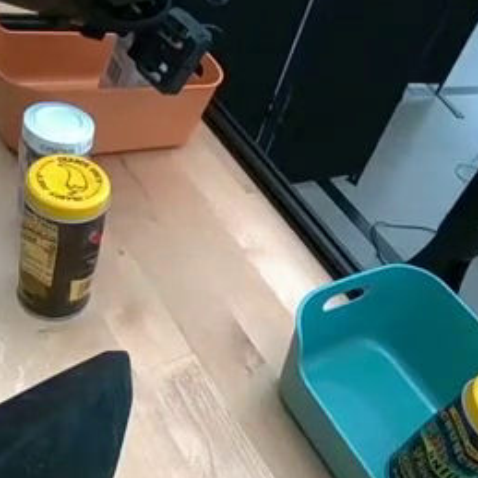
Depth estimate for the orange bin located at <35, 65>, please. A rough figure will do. I'd estimate 22 inches.
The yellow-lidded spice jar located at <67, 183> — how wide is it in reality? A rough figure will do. About 2 inches.
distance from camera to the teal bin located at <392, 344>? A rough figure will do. 19 inches or so.
